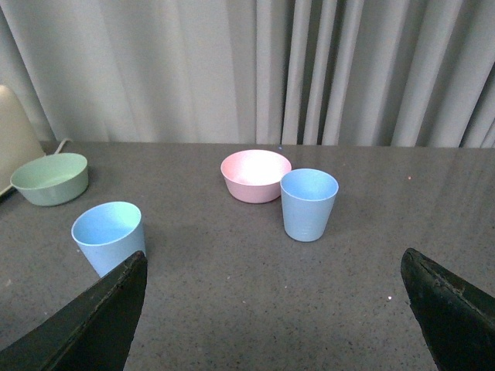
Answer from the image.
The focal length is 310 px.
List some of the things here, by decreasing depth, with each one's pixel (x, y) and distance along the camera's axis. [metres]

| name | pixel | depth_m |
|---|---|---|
| light green bowl | [59, 178] | 0.578 |
| pink bowl | [250, 176] | 0.571 |
| light blue cup | [308, 195] | 0.451 |
| light blue cup | [108, 233] | 0.390 |

